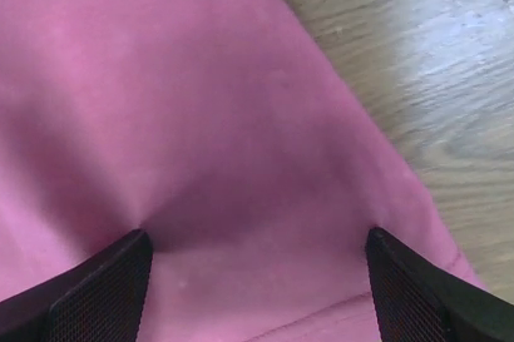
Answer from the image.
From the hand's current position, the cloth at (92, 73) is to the left.
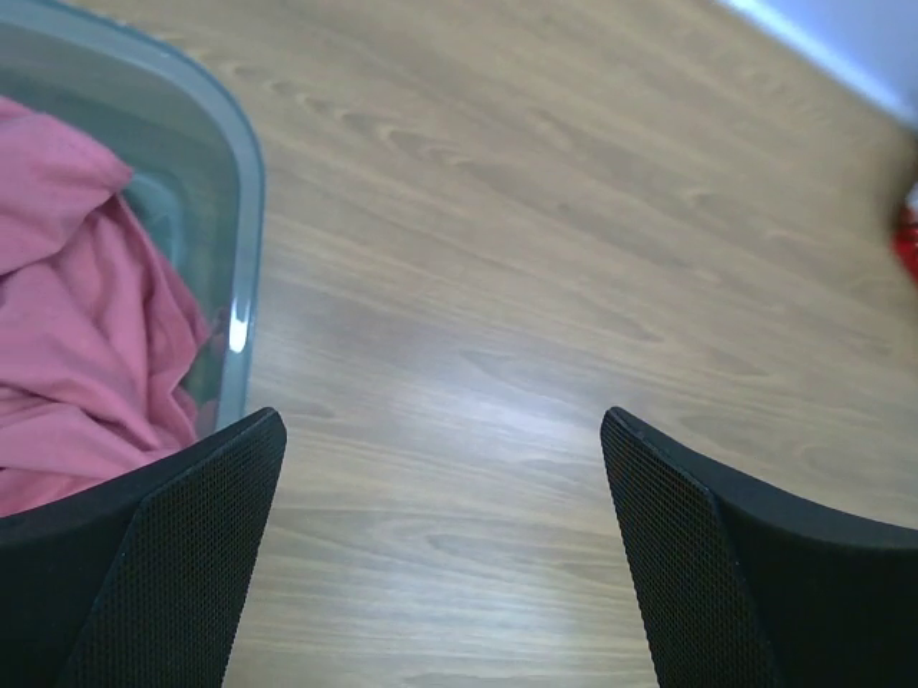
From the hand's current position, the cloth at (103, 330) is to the left.
